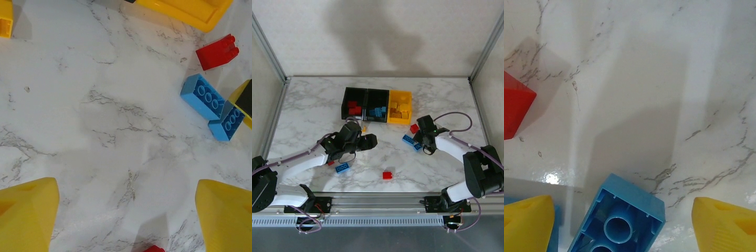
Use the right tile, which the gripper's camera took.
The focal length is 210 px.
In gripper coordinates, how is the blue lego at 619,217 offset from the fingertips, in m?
left by 0.002 m, down by 0.000 m, back by 0.005 m
